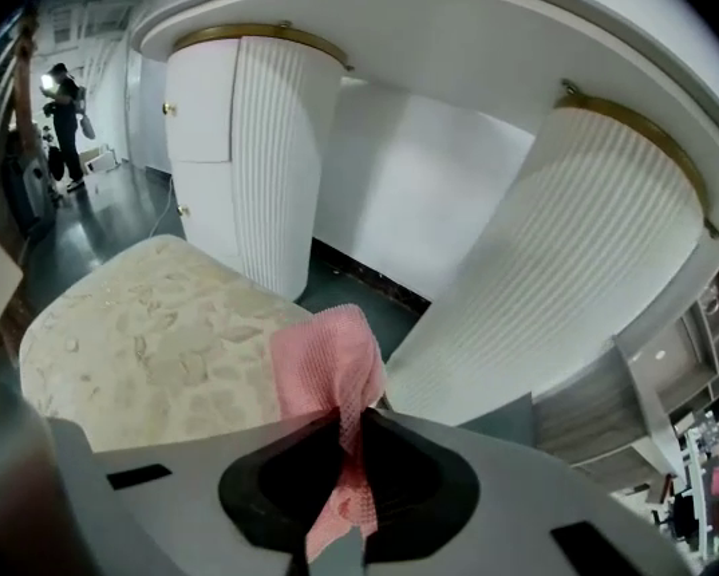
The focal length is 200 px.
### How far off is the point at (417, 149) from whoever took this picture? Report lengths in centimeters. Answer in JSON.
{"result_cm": 56.4}

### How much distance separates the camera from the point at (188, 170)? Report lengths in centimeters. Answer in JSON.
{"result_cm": 30.6}

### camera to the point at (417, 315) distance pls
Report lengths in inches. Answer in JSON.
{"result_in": 33.6}

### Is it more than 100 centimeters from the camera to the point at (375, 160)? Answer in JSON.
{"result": false}

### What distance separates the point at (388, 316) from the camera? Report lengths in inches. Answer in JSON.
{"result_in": 31.9}

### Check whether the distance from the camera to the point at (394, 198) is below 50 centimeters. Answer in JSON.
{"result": false}

